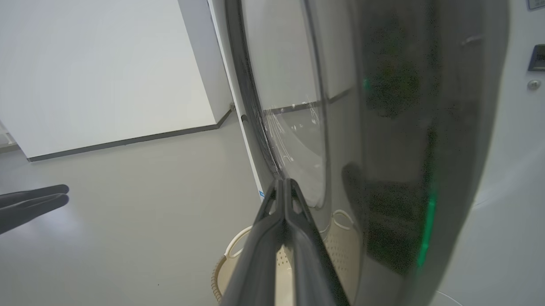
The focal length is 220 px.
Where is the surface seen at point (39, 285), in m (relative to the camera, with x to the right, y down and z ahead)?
(-0.667, 0.380, 0.598)

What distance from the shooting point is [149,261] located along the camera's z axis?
0.624 m

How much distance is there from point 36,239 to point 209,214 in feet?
2.266

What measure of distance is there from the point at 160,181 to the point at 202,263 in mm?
592

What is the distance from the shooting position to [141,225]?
2.548 feet

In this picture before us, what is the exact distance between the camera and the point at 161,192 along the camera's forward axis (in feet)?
3.125

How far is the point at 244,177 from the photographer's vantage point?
3.147 ft

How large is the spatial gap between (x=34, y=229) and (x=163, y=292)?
77.1 centimetres

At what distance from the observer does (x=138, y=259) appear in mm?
638

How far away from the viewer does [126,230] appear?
2.511 feet

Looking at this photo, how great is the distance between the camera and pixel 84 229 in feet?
2.652

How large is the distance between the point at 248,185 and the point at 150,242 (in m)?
0.380

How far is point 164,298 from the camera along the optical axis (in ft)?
1.691

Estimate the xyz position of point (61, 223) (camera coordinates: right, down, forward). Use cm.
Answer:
(-84.9, 28.4, 86.7)

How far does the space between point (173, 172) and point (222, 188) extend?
1.207 ft

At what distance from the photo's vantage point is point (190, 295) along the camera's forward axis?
0.514 m

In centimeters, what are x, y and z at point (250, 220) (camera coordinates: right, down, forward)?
(-7.1, 21.7, 70.3)
